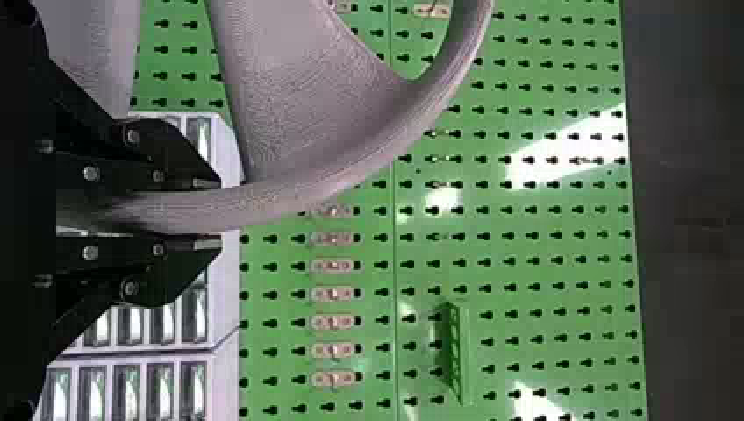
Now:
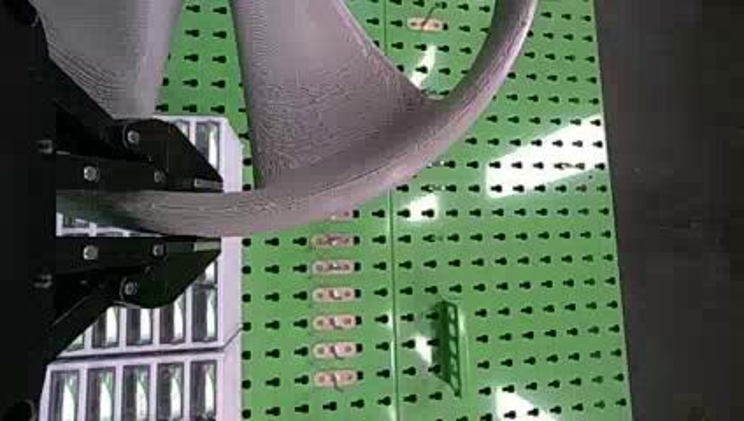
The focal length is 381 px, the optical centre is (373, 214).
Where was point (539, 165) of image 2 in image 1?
[553, 160]
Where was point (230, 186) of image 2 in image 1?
[228, 185]
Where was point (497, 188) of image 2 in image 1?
[507, 184]
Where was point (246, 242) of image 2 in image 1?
[244, 239]
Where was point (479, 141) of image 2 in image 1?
[488, 134]
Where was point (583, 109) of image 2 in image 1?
[603, 99]
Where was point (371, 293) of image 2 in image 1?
[371, 293]
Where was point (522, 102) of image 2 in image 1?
[535, 92]
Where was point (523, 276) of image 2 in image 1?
[533, 277]
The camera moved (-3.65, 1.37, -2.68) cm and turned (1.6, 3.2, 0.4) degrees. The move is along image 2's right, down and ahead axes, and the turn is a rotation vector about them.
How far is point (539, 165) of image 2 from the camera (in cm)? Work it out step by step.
Match in image 1: (553, 160)
Lens distortion: small
Without the rotation = (553, 160) rotated by (-1.6, -3.2, -0.4) degrees = (527, 171)
Shift in x = 527 - 539 = -12 px
Pixels from centre = 527 - 373 = 154 px
Depth = (focal length × move right - pixels from centre × move ahead) / shift = (381 × (-3.65) - 154 × (-2.68)) / (-12) = (-1390.65 - (-412.72)) / (-12) = -977.93 / (-12) = 81.5 cm
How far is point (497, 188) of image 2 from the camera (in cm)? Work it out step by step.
Match in image 1: (507, 184)
Lens distortion: small
Without the rotation = (507, 184) rotated by (-1.6, -3.2, -0.4) degrees = (483, 194)
Shift in x = 483 - 497 = -14 px
Pixels from centre = 483 - 373 = 110 px
Depth = (focal length × move right - pixels from centre × move ahead) / shift = (381 × (-3.65) - 110 × (-2.68)) / (-14) = (-1390.65 - (-294.8)) / (-14) = -1095.85 / (-14) = 78.3 cm
